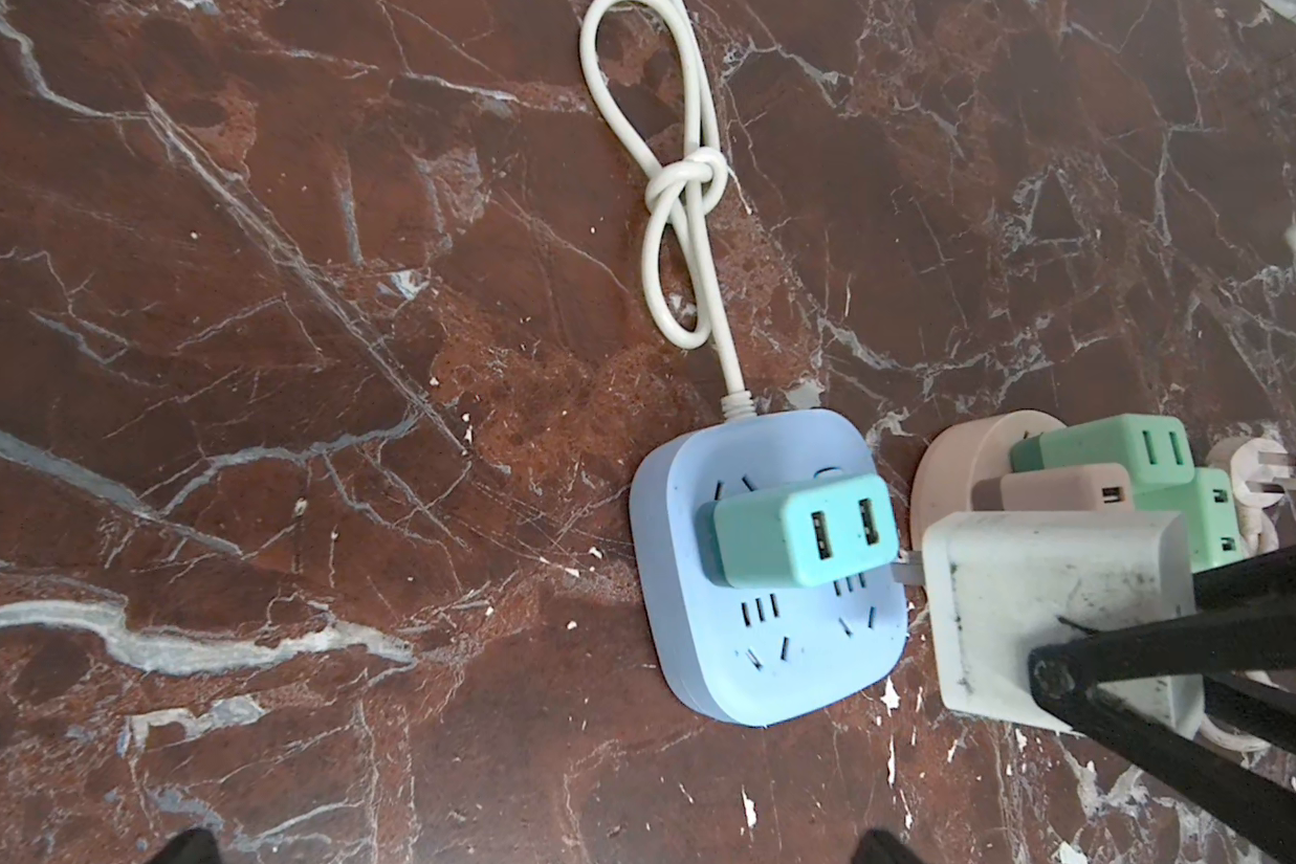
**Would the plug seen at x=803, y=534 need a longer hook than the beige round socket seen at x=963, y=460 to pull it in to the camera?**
No.

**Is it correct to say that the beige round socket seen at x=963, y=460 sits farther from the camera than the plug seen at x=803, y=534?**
Yes.

